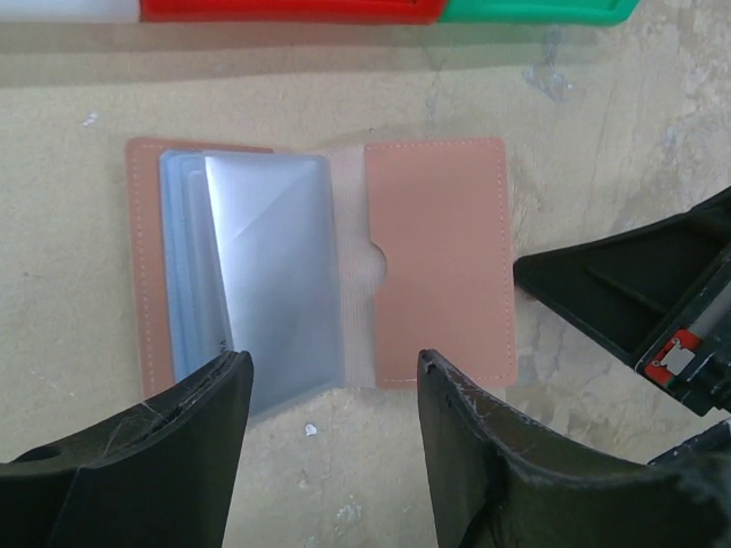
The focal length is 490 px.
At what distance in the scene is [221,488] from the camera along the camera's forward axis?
114mm

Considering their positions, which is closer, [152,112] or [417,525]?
[152,112]

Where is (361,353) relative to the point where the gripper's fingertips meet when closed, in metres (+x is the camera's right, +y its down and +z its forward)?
(0.008, 0.009, 0.069)

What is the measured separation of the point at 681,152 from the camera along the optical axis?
33.3 cm

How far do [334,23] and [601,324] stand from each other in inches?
6.92

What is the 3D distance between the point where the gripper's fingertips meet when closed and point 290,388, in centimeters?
5.9

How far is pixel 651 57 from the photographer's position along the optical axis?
1.047ft

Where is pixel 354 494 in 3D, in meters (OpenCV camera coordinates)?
(-0.005, 0.103, 0.226)

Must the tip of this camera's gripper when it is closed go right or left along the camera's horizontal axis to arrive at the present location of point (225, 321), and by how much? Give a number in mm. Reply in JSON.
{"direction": "left", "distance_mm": 43}

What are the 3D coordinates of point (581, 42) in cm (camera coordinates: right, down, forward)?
(12.8, -13.7, 29.1)

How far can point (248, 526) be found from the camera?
204 millimetres

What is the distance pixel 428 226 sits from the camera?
20.9 cm

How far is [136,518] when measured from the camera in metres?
0.069

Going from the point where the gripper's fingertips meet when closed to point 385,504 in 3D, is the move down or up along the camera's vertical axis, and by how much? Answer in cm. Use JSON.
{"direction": "down", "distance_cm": 8.4}

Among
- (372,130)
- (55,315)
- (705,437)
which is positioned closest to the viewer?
(55,315)

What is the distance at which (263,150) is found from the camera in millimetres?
207

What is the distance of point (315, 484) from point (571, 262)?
0.502 feet

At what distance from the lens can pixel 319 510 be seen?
0.716 ft

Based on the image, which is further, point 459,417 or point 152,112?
point 152,112

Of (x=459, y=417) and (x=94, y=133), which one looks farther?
(x=94, y=133)

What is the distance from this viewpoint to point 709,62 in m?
0.346

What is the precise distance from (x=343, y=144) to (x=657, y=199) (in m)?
0.224

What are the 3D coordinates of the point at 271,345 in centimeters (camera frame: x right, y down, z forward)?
(-3.7, 2.8, 19.2)

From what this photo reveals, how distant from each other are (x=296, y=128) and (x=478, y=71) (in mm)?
108

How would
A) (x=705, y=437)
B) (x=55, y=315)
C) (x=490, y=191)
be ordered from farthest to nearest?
(x=705, y=437) → (x=490, y=191) → (x=55, y=315)

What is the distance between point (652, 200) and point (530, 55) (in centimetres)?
12.8

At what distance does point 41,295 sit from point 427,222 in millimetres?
149
